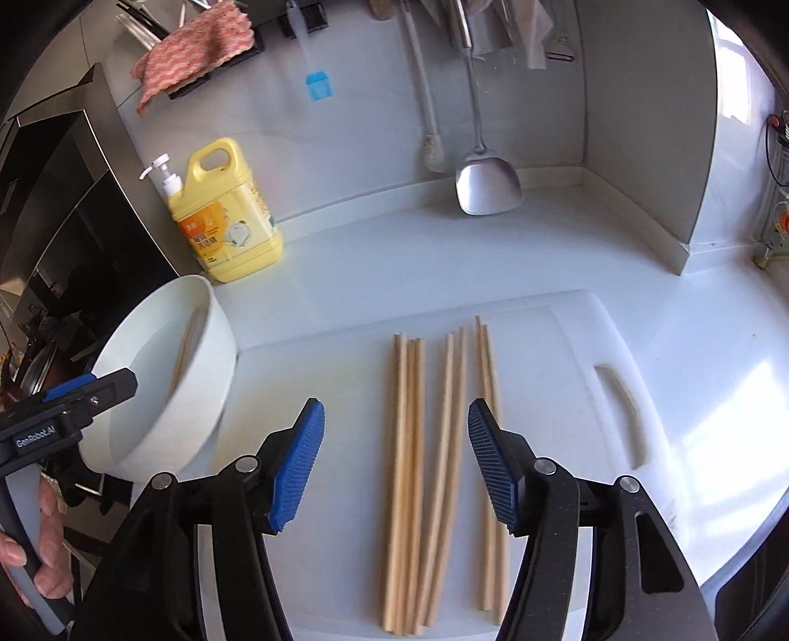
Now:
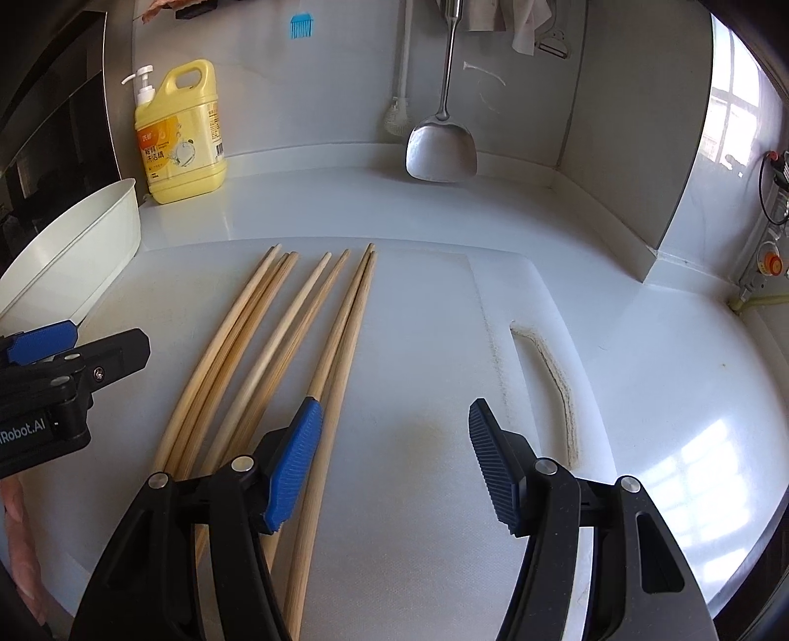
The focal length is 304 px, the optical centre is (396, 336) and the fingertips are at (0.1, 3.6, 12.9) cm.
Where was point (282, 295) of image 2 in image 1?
[431, 382]
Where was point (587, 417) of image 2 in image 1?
[652, 429]
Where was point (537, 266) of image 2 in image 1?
[600, 297]
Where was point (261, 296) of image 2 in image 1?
[414, 387]
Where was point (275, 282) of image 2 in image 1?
[419, 371]
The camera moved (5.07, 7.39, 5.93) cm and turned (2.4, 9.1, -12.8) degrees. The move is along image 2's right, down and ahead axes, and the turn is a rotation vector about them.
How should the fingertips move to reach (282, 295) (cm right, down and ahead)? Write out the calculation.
Match in image 1: (431, 382)
Lens distortion: small
Without the rotation = (431, 382) rotated by (-2.4, -9.1, 12.8) degrees = (370, 396)
Shift in y = 396 - 295 = 101 px
Pixels from centre = 396 - 336 = 60 px
Depth = (focal length * move down - pixels from centre * move ahead) / shift = (304 * 7.39 - 60 * 5.93) / 101 = (2246.56 - 355.8) / 101 = 1890.76 / 101 = 18.7 cm
Right of the camera ≈ -7.4 cm
Down from the camera ≈ -2.7 cm
Offset = (right, down, depth) - fingertips = (-7.4, -2.7, 18.7) - (0.1, 3.6, 12.9) = (-7.5, -6.3, 5.8) cm
Would closing now pinch that exact spot? no
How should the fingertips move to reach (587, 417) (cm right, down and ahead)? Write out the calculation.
Match in image 1: (652, 429)
Lens distortion: too large to triangulate
Depth ≈ 13.9 cm
Right of the camera ≈ 10.5 cm
Down from the camera ≈ 4.5 cm
Offset = (right, down, depth) - fingertips = (10.5, 4.5, 13.9) - (0.1, 3.6, 12.9) = (10.4, 0.9, 1.0) cm
Would closing now pinch that exact spot? no
